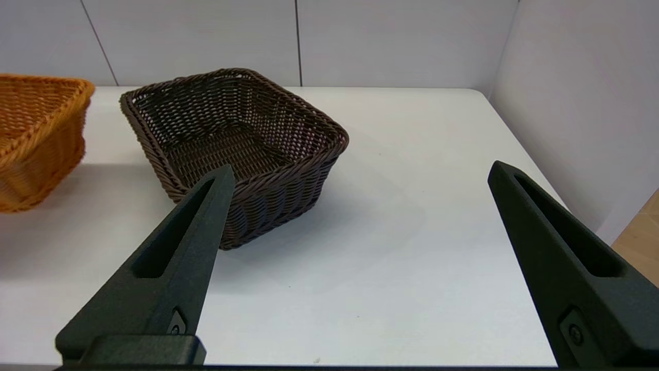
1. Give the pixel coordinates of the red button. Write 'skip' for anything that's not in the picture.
skip
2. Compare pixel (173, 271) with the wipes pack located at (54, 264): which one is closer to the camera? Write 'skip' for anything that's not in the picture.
skip
3. Give me the direct distance from pixel (569, 173) to pixel (386, 82). Report lengths in inches.
about 15 in
